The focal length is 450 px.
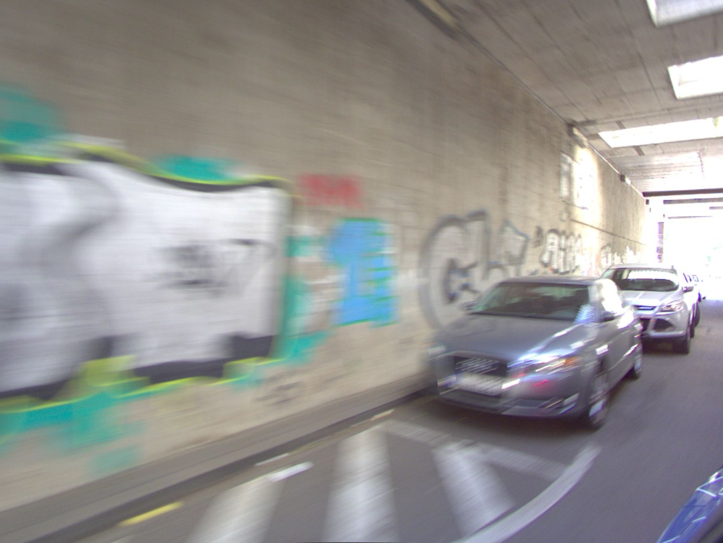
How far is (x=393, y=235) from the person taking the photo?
5593 mm

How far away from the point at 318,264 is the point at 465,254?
333cm

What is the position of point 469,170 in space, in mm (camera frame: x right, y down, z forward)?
(1714, -1543, 7179)

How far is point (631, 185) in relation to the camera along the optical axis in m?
19.1

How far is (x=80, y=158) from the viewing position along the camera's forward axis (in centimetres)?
283

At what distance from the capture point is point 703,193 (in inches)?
885

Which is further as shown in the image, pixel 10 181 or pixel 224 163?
pixel 224 163

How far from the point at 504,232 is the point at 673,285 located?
3.55m

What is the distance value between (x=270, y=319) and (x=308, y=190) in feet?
4.23

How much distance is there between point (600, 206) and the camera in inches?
571

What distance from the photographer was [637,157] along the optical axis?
16.1 meters

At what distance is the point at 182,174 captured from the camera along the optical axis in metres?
3.40

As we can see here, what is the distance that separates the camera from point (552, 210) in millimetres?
10579

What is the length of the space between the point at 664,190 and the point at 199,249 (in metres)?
25.5

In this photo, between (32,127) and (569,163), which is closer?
(32,127)

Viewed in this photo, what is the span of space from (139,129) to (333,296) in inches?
93.6

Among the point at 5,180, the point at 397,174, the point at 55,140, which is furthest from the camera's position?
the point at 397,174

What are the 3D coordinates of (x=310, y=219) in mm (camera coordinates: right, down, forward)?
(-516, -499, 4476)

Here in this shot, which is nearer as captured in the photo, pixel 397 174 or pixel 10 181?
pixel 10 181

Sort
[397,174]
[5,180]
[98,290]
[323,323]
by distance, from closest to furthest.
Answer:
[5,180], [98,290], [323,323], [397,174]

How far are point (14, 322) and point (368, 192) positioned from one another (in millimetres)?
3574

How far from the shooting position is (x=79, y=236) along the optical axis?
284cm

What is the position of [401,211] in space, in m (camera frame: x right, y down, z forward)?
(0.52, -0.74, 5.75)
